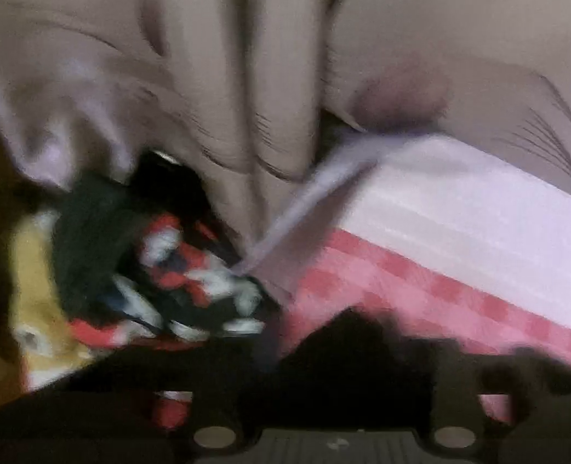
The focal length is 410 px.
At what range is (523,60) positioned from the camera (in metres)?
0.181

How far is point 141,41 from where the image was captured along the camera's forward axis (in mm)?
345

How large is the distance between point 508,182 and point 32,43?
19.50 inches

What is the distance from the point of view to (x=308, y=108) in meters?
0.223

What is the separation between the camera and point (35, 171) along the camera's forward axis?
1.475 ft

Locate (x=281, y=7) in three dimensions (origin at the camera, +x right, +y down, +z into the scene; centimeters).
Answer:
(-0.5, -11.2, 18.3)

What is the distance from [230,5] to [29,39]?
0.333 m

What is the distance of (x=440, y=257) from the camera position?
191 mm

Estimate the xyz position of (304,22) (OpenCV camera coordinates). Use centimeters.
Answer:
(0.7, -10.5, 18.5)

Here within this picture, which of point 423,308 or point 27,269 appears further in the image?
point 27,269

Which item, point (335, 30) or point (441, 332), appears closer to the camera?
point (441, 332)

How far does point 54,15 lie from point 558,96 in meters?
0.480

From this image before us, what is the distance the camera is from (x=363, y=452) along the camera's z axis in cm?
5.3

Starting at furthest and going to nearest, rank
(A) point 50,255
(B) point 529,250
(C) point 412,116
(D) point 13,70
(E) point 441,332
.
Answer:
1. (A) point 50,255
2. (D) point 13,70
3. (C) point 412,116
4. (B) point 529,250
5. (E) point 441,332

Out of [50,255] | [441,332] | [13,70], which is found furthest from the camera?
[50,255]

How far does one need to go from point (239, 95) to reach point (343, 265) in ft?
0.397

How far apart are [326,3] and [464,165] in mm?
129

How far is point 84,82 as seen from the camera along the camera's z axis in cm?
41.3

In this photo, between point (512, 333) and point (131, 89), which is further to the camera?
point (131, 89)

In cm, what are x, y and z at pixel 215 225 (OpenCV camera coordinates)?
(-8.0, -0.6, 45.6)

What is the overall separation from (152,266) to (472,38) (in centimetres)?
37.8

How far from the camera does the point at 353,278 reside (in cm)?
18.1

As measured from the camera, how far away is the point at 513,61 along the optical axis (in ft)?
0.601
